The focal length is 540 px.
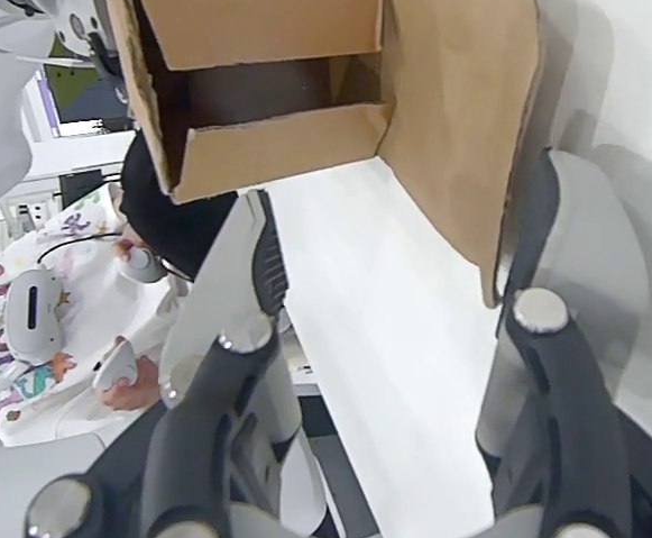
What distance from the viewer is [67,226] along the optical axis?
1078 millimetres

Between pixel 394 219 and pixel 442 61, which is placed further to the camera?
pixel 394 219

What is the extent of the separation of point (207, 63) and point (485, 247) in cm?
9.5

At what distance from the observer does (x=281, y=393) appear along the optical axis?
91 mm

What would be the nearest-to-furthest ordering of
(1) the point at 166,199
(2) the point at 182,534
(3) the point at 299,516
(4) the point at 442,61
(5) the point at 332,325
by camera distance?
(2) the point at 182,534 → (4) the point at 442,61 → (5) the point at 332,325 → (3) the point at 299,516 → (1) the point at 166,199

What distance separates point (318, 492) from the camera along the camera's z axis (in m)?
0.588

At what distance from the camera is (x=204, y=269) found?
4.15 inches

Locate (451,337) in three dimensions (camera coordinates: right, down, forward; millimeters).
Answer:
(45, 24, 197)

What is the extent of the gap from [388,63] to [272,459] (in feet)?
0.410

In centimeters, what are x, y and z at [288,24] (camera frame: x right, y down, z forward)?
(-1.2, -7.4, 15.6)

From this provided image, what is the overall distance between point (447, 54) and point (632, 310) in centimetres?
8.2

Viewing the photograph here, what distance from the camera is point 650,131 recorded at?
3.49 inches

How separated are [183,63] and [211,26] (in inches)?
0.52

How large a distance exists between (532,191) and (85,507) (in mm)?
87

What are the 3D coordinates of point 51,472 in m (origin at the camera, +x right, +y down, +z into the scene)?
(-0.235, 0.171, 0.520)

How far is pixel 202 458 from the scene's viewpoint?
73 millimetres

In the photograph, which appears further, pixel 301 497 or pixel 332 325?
pixel 301 497

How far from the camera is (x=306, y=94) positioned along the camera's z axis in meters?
0.196

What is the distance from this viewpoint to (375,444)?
34.3cm

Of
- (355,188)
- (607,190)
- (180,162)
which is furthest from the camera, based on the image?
(355,188)

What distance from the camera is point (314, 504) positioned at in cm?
57.8

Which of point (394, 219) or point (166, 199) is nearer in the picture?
point (394, 219)

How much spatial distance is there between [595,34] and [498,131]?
0.030 metres
